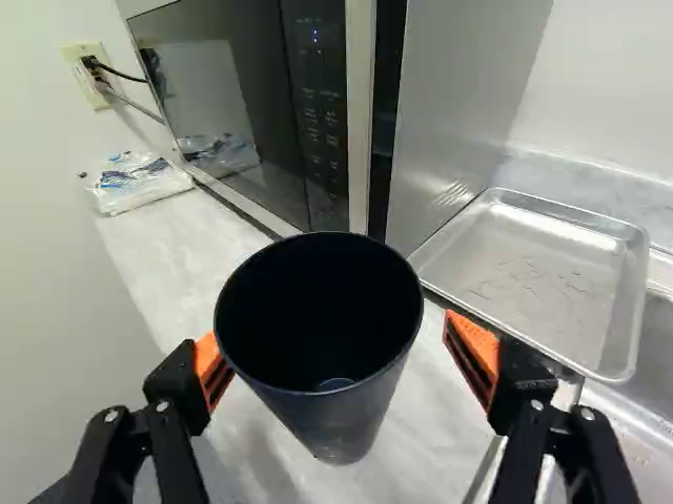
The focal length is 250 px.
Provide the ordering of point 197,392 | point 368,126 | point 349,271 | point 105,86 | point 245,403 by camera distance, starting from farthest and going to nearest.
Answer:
point 105,86
point 245,403
point 368,126
point 349,271
point 197,392

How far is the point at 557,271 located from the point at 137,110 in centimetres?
77.9

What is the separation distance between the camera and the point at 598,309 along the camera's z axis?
27.1cm

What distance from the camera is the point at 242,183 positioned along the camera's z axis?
0.348 metres

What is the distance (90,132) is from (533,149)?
31.80 inches

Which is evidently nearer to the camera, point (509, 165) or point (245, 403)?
point (245, 403)

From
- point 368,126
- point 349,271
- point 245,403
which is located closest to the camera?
point 349,271

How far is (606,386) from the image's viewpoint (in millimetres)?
215

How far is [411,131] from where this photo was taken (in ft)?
0.643

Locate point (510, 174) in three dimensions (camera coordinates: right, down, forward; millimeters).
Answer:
(302, -162, 452)

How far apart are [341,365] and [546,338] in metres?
0.210

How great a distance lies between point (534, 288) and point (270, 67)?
1.206 feet

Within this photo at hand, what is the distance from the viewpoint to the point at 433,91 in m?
0.193

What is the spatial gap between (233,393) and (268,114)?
263 millimetres

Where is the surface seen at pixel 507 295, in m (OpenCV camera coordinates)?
(0.193, 0.040, 0.295)

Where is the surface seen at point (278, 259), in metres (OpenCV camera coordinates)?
(-0.036, -0.001, 0.130)

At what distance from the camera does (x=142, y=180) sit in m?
0.460

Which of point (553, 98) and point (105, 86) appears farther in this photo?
point (105, 86)

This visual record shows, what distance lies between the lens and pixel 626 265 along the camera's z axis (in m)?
0.315

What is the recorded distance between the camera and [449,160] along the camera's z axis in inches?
10.82

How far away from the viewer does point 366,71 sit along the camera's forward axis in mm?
149

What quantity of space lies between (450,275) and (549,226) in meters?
0.222

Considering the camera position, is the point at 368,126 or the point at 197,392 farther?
the point at 368,126
